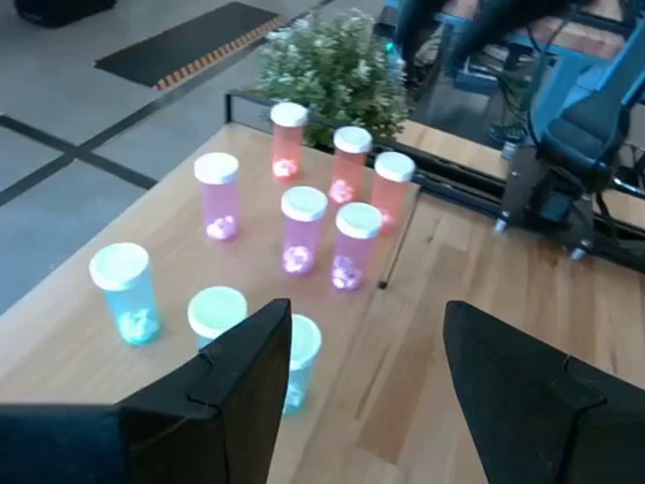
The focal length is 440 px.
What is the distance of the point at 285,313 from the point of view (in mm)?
96

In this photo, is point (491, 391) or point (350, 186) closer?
point (491, 391)

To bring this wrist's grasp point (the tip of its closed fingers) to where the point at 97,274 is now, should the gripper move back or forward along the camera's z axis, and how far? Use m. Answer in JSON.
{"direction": "forward", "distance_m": 0.111}

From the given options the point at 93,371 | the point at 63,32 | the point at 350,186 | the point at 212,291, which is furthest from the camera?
the point at 63,32

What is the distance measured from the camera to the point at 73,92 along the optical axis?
7.363 ft

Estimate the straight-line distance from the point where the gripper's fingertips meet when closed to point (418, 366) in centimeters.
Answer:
35.3

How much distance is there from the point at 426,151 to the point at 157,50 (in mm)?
2496

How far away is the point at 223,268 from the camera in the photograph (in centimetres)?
30.7

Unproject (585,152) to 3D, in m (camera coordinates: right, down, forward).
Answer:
(0.316, -0.107, 0.510)

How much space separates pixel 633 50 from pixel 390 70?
0.260 m

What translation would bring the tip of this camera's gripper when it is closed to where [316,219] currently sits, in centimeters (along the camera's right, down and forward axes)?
(-1.7, -3.4, 16.6)

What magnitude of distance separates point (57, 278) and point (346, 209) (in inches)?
7.62

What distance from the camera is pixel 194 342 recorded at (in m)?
0.265

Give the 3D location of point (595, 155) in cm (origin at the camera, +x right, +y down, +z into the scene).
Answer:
(32.5, -10.3, 50.4)

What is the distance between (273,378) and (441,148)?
2.275 feet

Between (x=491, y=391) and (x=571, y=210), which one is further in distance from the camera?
(x=571, y=210)

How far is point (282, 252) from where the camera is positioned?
1.009 feet

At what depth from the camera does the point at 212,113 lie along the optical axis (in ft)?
7.346

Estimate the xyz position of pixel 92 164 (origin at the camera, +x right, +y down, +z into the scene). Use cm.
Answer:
(-97.1, -32.6, 185.9)

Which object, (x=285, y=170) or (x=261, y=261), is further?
(x=285, y=170)

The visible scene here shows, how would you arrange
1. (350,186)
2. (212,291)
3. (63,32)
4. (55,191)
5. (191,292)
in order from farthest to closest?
(63,32), (55,191), (350,186), (191,292), (212,291)

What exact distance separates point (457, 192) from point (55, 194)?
64.71 inches

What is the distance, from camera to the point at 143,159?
1.917 metres

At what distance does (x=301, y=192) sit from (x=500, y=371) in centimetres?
21.5

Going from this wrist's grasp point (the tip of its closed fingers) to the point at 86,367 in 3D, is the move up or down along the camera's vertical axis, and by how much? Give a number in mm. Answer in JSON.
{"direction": "down", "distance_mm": 51}

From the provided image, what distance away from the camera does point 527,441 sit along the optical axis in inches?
2.69

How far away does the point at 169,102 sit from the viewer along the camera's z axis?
2268mm
